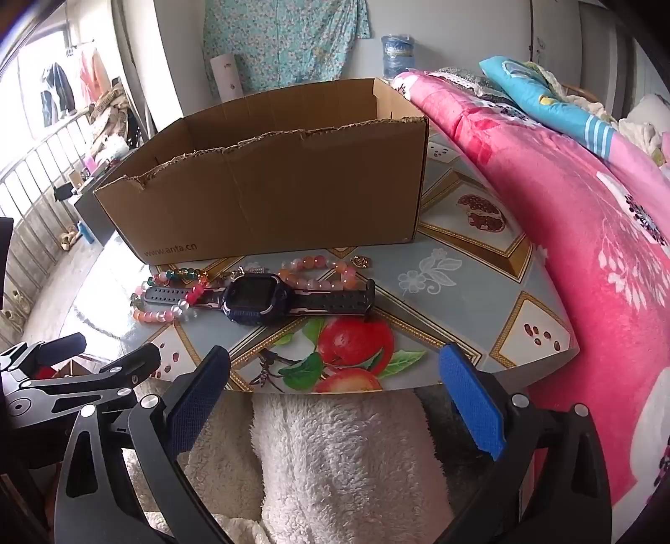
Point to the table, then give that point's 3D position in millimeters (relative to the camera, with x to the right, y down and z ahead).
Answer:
[461,272], at (106, -3, 193)

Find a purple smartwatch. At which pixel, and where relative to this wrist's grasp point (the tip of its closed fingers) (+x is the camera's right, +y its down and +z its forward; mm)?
[256,299], offset (-57, -19, 55)

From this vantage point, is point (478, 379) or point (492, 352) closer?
point (478, 379)

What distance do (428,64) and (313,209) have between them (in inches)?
88.07

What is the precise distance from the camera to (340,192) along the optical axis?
0.18 meters

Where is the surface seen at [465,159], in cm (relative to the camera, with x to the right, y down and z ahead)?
(19.6, -17.3, 31.5)

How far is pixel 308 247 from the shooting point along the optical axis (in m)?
0.23

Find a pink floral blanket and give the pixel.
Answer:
(565, 218)

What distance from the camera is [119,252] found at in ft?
0.91

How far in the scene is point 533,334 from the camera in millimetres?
145

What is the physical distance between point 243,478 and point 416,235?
0.28 metres

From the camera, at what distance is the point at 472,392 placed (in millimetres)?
74

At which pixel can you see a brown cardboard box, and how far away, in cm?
(268, 197), 18.2 cm

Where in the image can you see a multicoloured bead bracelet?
(168, 301)

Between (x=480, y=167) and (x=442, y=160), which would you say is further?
(x=480, y=167)

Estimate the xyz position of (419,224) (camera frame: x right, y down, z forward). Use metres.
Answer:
(0.085, -0.051, 0.235)

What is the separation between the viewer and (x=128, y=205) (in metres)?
0.18

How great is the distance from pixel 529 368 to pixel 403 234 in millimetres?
152

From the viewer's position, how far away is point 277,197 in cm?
18.3

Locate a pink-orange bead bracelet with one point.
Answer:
[323,272]

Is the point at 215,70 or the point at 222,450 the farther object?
the point at 215,70

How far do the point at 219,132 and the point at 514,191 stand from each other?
17.14 inches

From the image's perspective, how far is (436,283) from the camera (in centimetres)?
19.1
